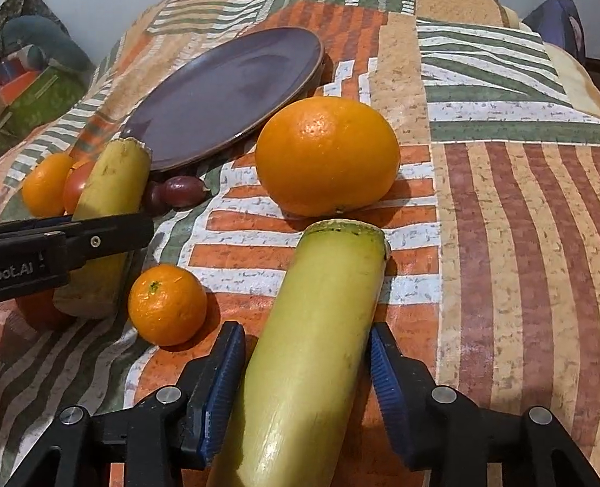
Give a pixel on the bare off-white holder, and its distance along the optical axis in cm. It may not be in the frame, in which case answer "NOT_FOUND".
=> NOT_FOUND
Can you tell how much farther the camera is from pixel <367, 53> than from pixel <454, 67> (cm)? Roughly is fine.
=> 5 cm
